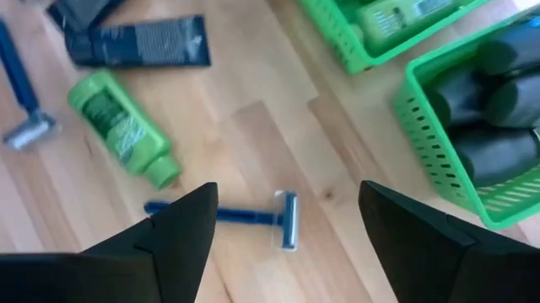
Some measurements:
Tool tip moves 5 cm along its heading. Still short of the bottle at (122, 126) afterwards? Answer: yes
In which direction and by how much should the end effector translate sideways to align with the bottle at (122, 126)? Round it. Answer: left 0.11 m
